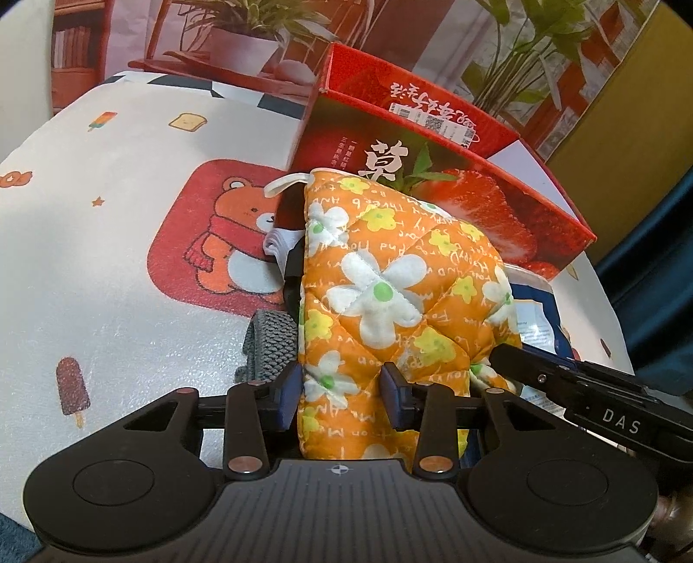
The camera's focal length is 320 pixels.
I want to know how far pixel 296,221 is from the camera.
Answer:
9.7 inches
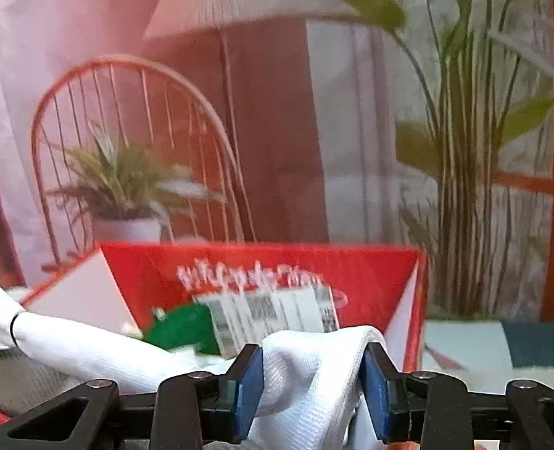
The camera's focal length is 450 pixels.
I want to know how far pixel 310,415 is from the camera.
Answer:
5.2 inches
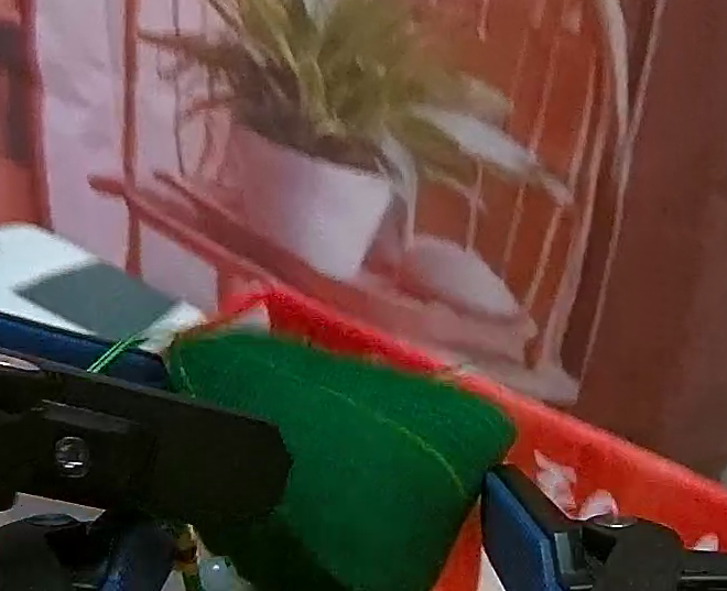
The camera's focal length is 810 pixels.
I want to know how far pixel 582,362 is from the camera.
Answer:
19.8 inches
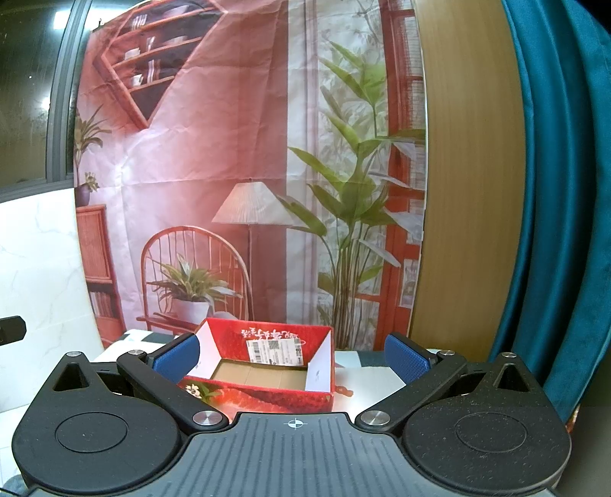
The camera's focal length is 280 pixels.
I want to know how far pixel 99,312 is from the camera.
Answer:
40.4 inches
